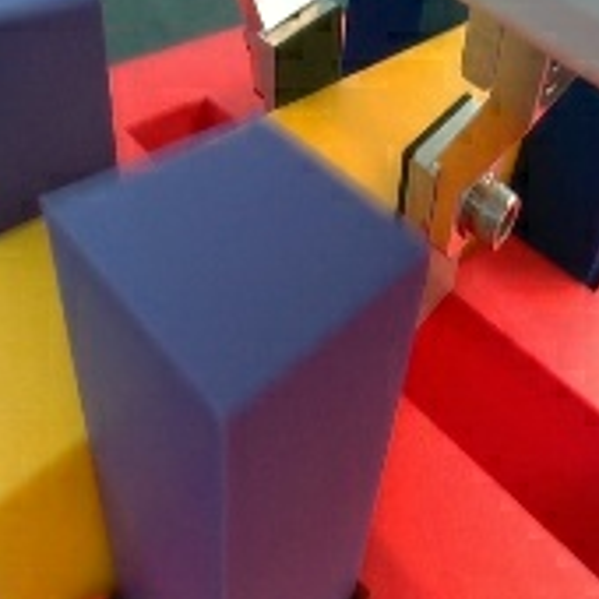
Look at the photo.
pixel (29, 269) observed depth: 9.3 cm
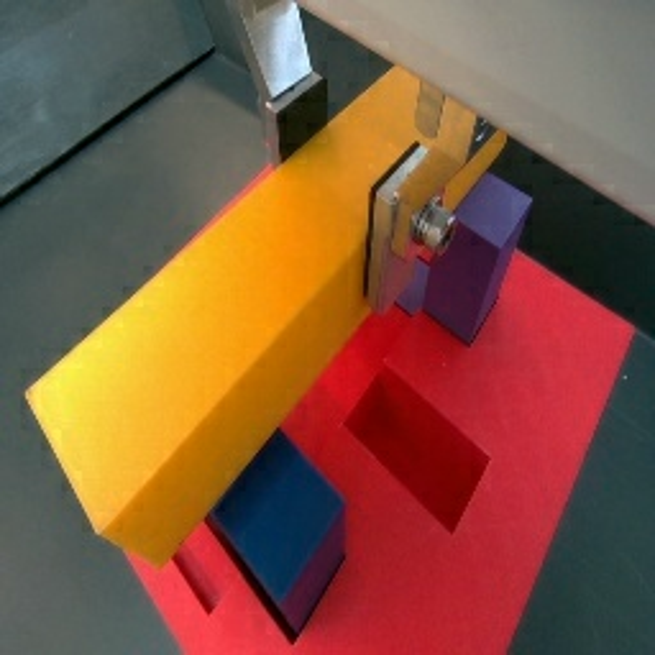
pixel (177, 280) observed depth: 11.1 cm
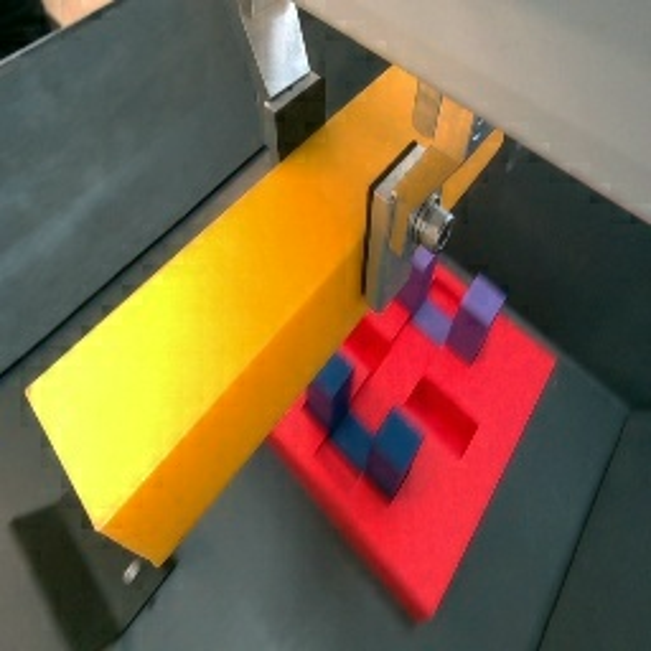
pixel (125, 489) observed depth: 9.2 cm
